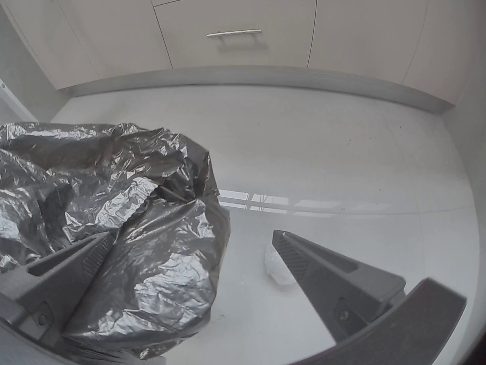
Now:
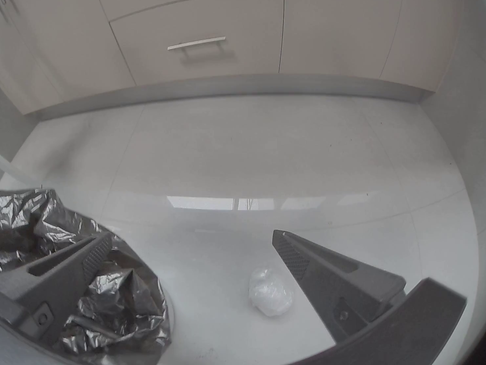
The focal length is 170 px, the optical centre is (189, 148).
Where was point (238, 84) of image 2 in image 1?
[268, 75]
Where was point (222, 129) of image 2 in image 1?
[250, 114]
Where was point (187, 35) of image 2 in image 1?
[225, 25]
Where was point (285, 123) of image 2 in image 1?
[310, 115]
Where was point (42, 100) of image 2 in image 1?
[78, 76]
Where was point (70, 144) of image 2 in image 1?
[104, 119]
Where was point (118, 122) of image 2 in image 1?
[151, 101]
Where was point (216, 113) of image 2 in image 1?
[245, 100]
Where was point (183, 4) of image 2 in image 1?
out of view
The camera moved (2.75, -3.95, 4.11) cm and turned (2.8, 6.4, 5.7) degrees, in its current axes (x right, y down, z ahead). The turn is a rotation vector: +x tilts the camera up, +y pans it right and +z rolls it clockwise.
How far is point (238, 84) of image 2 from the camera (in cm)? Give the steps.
Same point in image 1: (268, 75)
Lens distortion: too large to triangulate
Depth by eye ≈ 54.8 cm
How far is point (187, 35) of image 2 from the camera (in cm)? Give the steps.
Same point in image 1: (225, 25)
Lens distortion: too large to triangulate
Depth by eye ≈ 39.7 cm
